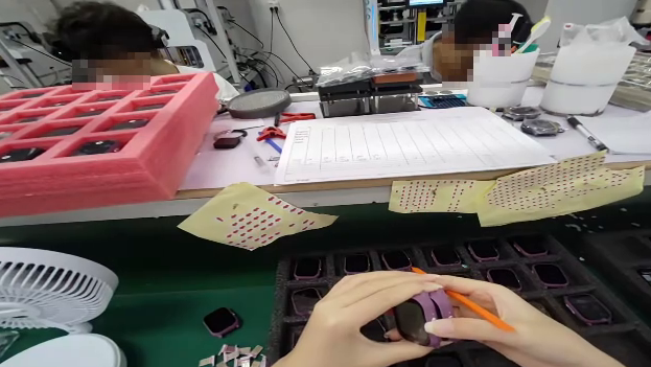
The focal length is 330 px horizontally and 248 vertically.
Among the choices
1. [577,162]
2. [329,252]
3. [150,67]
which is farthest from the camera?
[150,67]

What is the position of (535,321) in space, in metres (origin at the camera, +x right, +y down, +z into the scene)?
(0.140, 0.122, 0.203)

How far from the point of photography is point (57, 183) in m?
0.321

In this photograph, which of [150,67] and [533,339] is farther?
[150,67]

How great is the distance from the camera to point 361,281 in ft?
0.807

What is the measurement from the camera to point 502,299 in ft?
0.748

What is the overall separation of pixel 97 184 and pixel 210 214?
0.118 meters

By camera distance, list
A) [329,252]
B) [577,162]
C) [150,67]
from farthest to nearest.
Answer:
[150,67] > [329,252] > [577,162]

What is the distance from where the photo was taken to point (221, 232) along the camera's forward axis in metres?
0.430

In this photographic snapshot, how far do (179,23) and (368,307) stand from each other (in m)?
2.459

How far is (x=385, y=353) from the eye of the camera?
0.220 metres

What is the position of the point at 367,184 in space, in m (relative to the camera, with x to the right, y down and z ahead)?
(0.046, 0.002, 0.356)

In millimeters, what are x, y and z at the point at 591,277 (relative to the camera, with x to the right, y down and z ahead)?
(366, 171, 417)

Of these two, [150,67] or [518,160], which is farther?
[150,67]

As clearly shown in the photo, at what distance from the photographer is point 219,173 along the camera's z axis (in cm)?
40.7

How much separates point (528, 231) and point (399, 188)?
0.325 metres

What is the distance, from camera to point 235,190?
1.216 feet

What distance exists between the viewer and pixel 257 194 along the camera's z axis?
380 mm

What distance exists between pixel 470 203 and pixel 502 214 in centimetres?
5.8

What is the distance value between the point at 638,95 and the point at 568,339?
0.502 meters

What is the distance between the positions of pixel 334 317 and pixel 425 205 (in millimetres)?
221

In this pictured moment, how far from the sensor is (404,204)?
38.3cm

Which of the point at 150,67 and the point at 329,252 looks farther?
the point at 150,67
